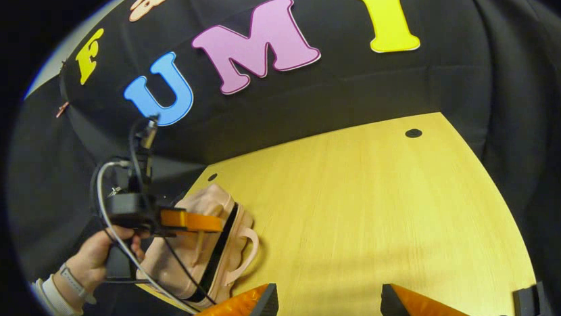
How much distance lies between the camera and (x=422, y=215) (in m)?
0.341

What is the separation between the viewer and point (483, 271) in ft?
0.575

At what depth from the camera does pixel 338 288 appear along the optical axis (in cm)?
29.8

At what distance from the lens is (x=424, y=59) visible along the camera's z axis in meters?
0.500

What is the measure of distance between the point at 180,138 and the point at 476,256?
3.544 feet

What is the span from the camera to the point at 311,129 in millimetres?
806

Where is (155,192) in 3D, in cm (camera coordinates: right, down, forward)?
(-67.6, 16.6, 99.7)

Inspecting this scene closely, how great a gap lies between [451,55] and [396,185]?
0.539 metres

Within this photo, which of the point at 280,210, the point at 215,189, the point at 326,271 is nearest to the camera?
the point at 326,271

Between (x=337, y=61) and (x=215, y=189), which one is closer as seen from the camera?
(x=215, y=189)

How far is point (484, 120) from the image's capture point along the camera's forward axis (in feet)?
1.809

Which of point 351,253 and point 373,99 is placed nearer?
point 351,253

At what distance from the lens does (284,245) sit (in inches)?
17.71

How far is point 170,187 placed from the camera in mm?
1048

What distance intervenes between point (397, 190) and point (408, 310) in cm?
41.4

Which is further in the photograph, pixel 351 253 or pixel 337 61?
pixel 337 61

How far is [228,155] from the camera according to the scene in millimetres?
973

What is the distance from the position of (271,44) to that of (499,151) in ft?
2.967

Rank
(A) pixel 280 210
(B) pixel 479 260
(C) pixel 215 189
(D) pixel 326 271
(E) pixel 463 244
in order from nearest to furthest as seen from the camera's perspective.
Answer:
(B) pixel 479 260
(E) pixel 463 244
(D) pixel 326 271
(C) pixel 215 189
(A) pixel 280 210

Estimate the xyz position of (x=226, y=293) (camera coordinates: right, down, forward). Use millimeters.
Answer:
(-131, 310, 361)

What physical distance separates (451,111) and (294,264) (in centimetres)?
78.2

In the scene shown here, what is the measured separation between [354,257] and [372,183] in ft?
0.745

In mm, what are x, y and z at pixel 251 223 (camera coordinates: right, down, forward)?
(-83, 193, 546)
